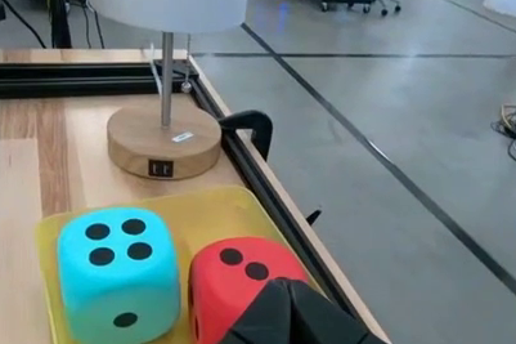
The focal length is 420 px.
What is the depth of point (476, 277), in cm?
170.8
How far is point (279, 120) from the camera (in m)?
2.45
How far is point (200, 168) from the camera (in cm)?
50.1
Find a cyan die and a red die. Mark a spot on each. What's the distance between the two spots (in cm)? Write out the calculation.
Cyan die: at (115, 246), depth ≈ 29.4 cm
Red die: at (241, 262), depth ≈ 30.2 cm
Offset in the image plane ≈ 8.9 cm
Depth offset = 30.2 - 29.4 = 0.8 cm
Total distance = sqrt(offset in the image plane^2 + depth offset^2) = sqrt(8.9^2 + 0.8^2) = 8.9 cm
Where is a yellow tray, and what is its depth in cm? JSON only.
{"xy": [218, 214], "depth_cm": 44.3}
